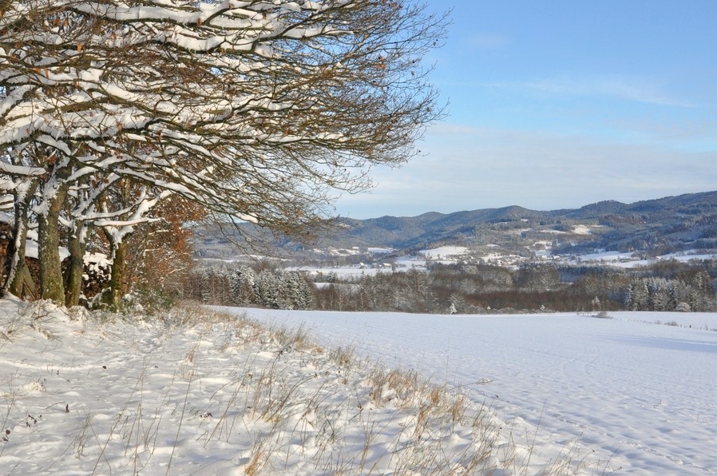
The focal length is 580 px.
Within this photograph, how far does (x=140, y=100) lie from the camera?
251 inches

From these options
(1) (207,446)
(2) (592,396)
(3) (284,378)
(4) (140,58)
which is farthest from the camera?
(2) (592,396)

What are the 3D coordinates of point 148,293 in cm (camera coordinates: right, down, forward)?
(-588, 158, 1643)

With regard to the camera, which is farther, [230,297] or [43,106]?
[230,297]

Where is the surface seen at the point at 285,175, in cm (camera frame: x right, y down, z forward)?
(-117, -100, 947)

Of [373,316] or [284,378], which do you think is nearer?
[284,378]

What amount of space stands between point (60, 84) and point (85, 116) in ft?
5.41

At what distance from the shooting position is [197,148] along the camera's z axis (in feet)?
22.7

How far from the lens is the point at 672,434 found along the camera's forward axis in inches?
350

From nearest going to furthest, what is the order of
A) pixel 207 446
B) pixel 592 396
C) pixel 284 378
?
pixel 207 446, pixel 284 378, pixel 592 396

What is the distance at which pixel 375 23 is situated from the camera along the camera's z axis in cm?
717

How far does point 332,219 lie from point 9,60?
5759 millimetres

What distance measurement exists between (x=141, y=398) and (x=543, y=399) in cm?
891

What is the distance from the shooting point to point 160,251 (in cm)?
2132

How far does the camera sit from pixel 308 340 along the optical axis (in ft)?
46.2

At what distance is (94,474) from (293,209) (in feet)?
21.2

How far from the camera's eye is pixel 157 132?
6.60 m

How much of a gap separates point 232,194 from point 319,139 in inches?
64.4

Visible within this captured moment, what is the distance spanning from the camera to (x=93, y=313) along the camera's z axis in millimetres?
12158

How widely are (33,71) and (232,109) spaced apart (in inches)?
76.0

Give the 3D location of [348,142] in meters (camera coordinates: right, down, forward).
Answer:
(-0.13, -1.27, 7.94)

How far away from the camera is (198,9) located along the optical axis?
5.83 metres

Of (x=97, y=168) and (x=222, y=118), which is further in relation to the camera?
(x=97, y=168)
